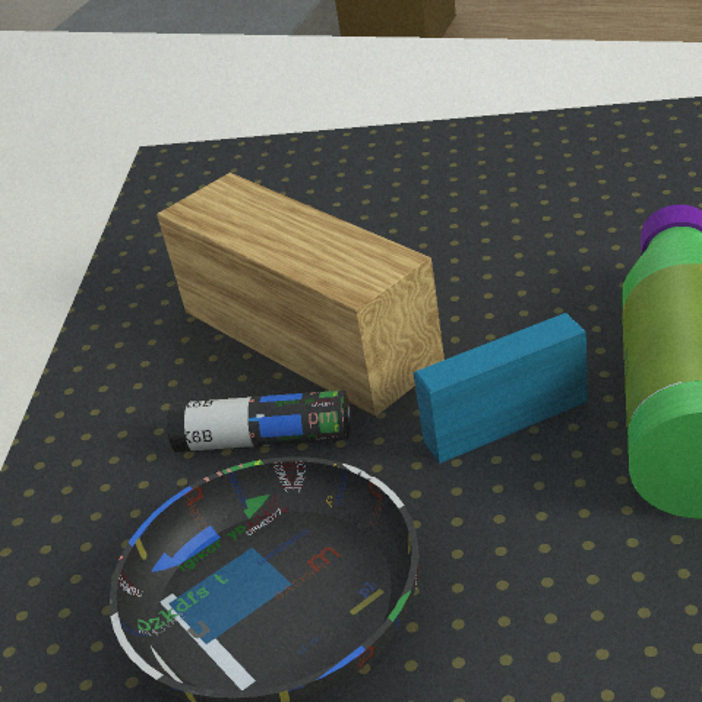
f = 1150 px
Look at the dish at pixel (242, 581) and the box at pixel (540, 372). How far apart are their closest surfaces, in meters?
About 0.032 m.
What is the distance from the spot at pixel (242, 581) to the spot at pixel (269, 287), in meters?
About 0.119 m.
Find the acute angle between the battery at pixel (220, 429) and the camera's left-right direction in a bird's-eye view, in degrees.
About 4 deg.
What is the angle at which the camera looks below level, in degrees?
About 38 deg.
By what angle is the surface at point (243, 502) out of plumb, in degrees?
About 40 deg.
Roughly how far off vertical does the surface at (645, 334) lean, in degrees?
About 45 deg.
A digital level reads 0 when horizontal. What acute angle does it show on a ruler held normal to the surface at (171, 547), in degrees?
About 40 deg.
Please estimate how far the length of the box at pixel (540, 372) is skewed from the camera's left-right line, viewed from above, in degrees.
About 23 deg.
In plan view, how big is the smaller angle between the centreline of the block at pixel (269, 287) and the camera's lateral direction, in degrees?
About 45 deg.
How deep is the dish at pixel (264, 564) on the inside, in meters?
About 0.016 m.
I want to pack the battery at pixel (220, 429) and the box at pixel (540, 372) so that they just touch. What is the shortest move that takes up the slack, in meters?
About 0.027 m.
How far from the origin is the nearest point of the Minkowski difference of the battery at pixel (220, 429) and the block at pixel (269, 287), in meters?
About 0.005 m.
